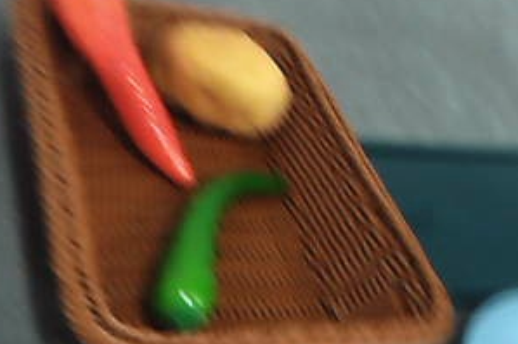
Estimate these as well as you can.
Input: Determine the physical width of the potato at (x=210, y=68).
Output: 6.2 centimetres
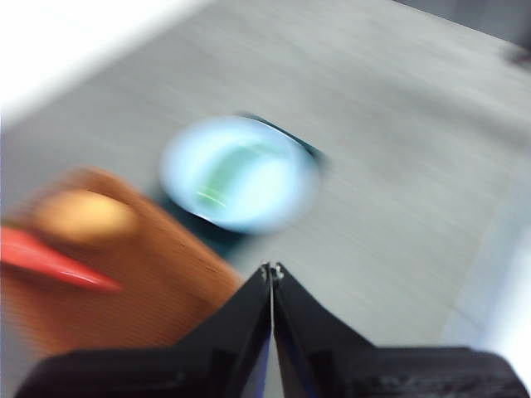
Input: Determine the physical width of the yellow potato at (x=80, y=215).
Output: 6.6 centimetres
